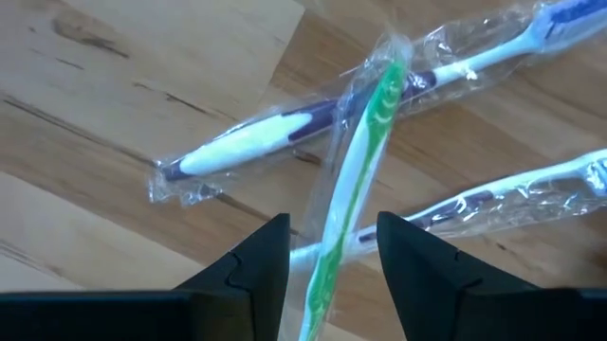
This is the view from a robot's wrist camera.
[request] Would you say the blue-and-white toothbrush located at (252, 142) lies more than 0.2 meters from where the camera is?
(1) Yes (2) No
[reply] (2)
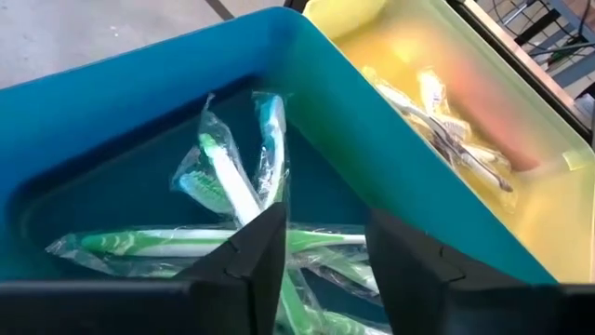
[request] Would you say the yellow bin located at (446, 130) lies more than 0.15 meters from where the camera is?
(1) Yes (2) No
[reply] (1)
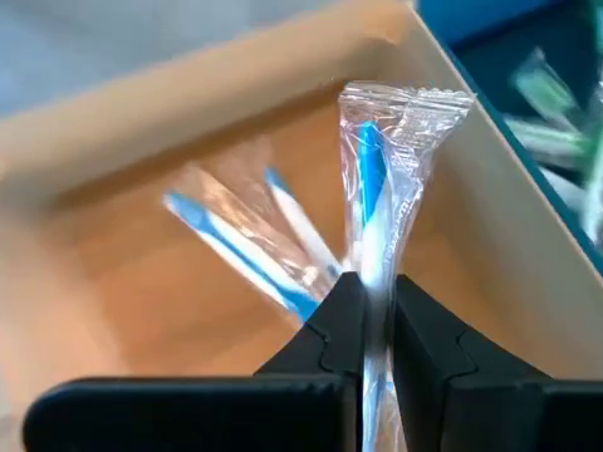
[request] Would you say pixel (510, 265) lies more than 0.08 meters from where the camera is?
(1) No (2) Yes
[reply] (2)
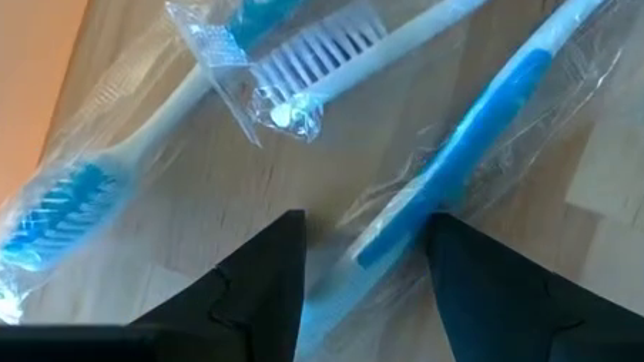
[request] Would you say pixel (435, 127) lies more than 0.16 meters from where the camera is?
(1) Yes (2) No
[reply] (2)
